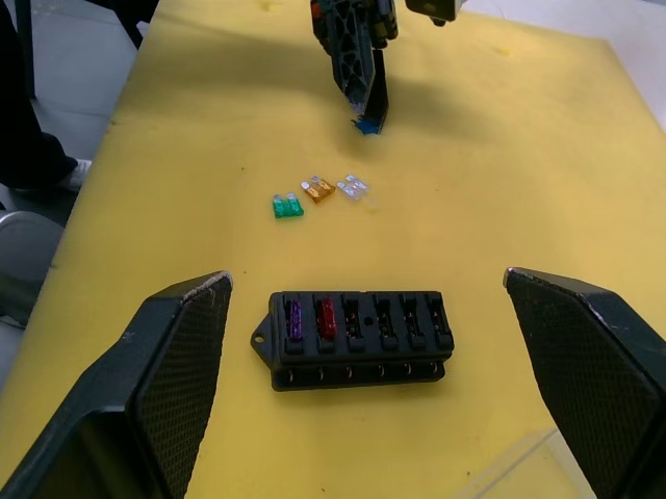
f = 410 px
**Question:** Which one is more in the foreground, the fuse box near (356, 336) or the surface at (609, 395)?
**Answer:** surface at (609, 395)

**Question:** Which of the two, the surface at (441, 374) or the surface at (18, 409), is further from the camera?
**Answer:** surface at (441, 374)

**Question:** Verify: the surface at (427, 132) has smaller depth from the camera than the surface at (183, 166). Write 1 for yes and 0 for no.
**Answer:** 0

